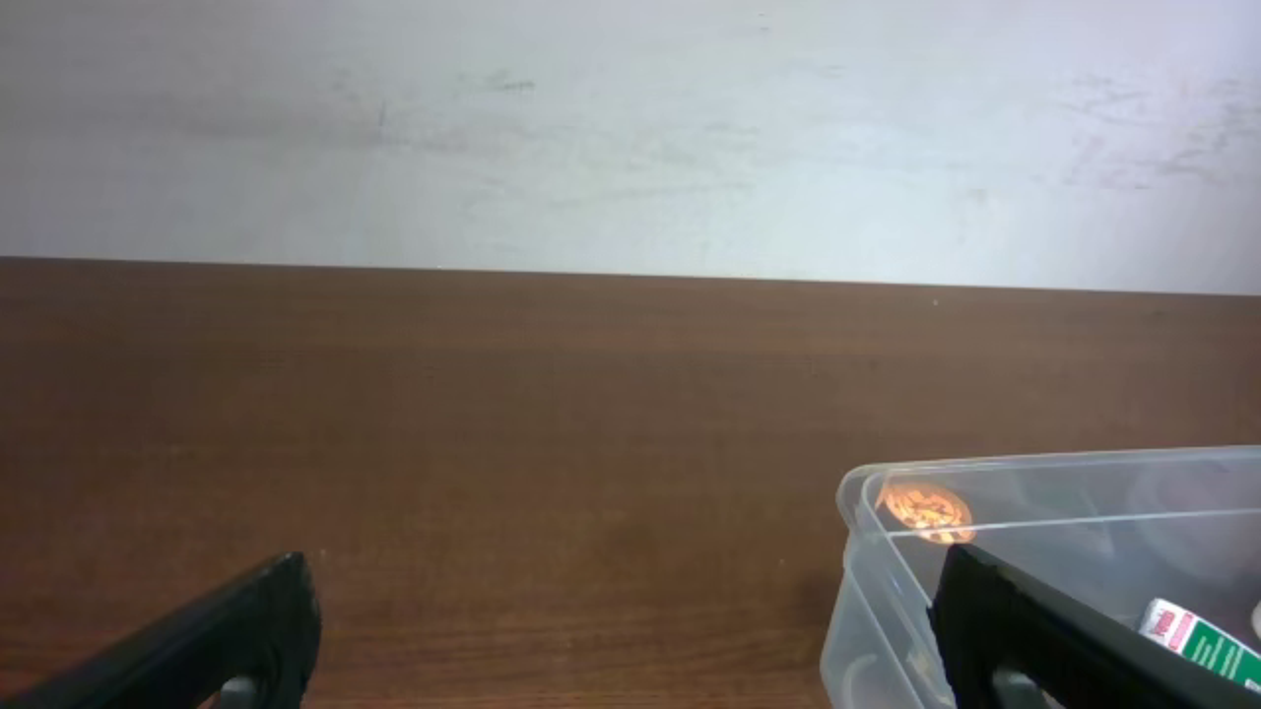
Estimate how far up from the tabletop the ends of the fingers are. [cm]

17 cm.

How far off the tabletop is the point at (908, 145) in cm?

14 cm.

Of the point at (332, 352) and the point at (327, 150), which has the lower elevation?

The point at (332, 352).

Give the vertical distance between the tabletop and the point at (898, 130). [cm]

15 cm.

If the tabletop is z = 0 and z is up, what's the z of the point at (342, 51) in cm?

19 cm.

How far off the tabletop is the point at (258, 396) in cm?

0 cm.

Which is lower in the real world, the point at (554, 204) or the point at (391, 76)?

The point at (554, 204).

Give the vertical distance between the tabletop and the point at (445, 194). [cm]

7 cm.

